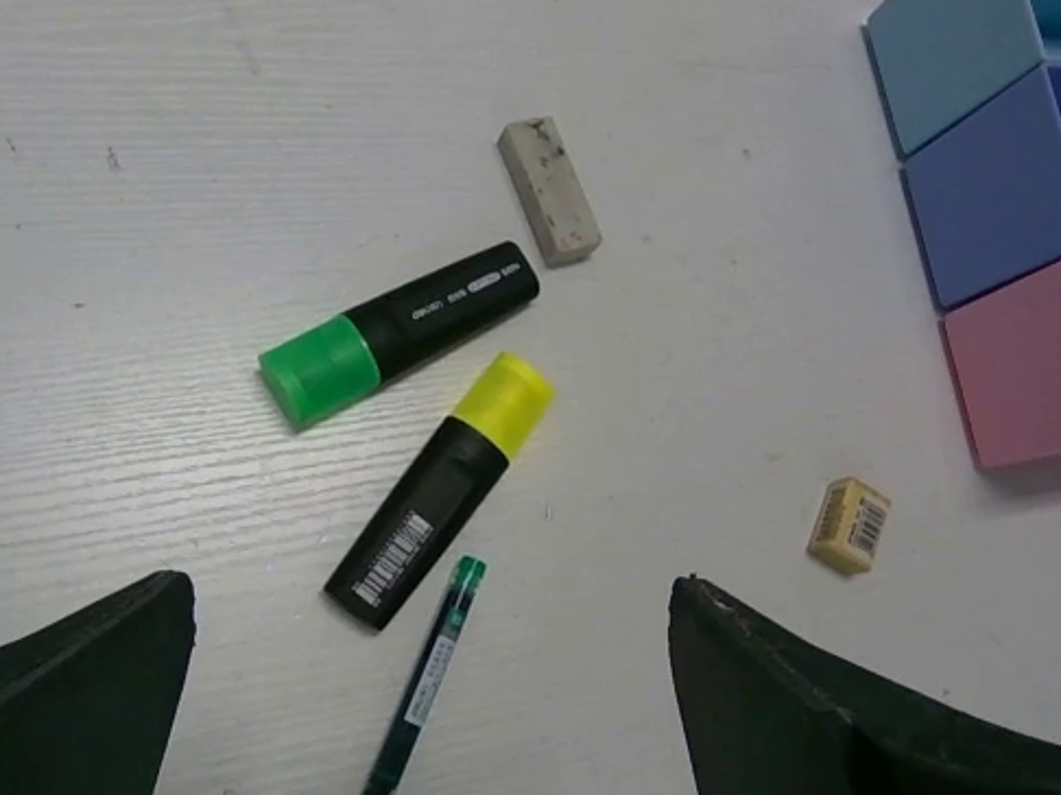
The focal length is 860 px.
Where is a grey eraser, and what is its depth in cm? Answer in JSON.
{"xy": [549, 188], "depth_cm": 32.1}
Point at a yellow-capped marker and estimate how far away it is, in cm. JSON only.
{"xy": [439, 492], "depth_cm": 28.3}
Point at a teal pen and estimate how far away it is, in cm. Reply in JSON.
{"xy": [409, 721], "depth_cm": 27.6}
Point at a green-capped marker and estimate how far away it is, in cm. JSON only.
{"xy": [398, 333], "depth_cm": 28.8}
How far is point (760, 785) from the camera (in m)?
0.103
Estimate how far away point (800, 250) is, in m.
0.365
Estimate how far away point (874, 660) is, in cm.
34.1
